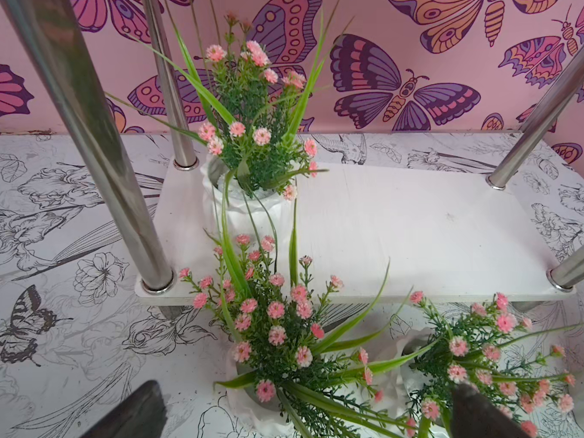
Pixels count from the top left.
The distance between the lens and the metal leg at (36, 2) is 0.113 meters.
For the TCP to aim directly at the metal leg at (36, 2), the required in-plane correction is 0.107 meters to the left and 0.113 meters up.
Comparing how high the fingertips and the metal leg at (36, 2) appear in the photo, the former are lower.
